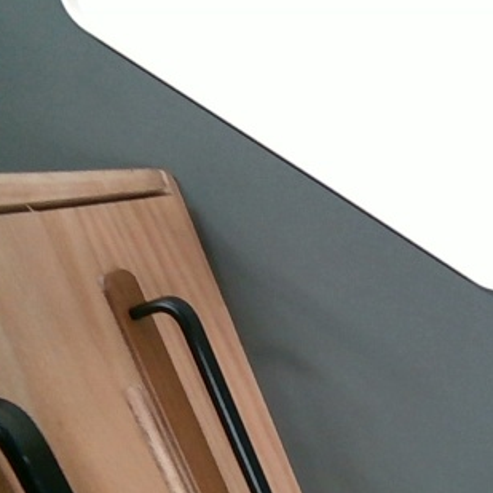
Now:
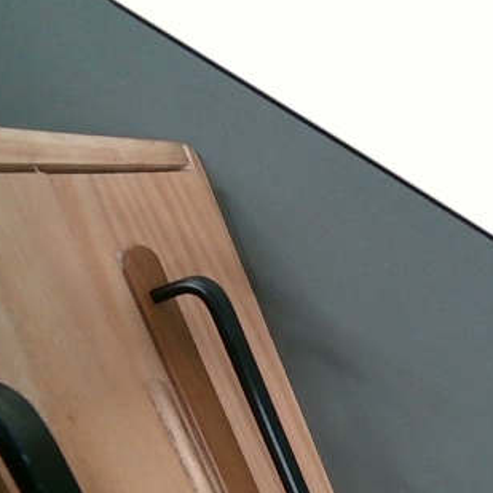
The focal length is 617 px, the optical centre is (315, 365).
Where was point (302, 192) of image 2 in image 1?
[268, 214]
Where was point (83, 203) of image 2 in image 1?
[70, 234]
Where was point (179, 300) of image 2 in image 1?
[155, 317]
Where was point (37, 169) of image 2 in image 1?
[30, 208]
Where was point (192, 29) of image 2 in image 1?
[169, 66]
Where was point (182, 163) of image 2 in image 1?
[160, 188]
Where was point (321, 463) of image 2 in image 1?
[286, 458]
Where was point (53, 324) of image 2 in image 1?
[44, 343]
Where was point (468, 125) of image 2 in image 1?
[415, 159]
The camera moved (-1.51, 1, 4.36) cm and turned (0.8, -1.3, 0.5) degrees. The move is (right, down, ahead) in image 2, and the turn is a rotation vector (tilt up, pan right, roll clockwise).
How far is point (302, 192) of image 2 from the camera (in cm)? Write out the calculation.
In image 1: (268, 214)
Lens distortion: small
Corrected for the turn = (268, 214) rotated by (-0.8, 1.3, -0.5) degrees = (281, 224)
Parallax in y = 224 − 192 = 32 px
Pixels from centre = 224 − 365 = -141 px
Depth = (focal length × move down − pixels from centre × move ahead) / parallax = (617 × 1 − (-141) × 4.36) / 32 = (617 − (-614.76)) / 32 = 1231.76 / 32 = 38.5 cm
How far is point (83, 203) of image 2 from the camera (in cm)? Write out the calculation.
In image 1: (70, 234)
Lens distortion: small
Corrected for the turn = (70, 234) rotated by (-0.8, 1.3, -0.5) degrees = (86, 246)
Parallax in y = 246 − 203 = 43 px
Pixels from centre = 246 − 365 = -119 px
Depth = (focal length × move down − pixels from centre × move ahead) / parallax = (617 × 1 − (-119) × 4.36) / 43 = (617 − (-518.84)) / 43 = 1135.84 / 43 = 26.4 cm
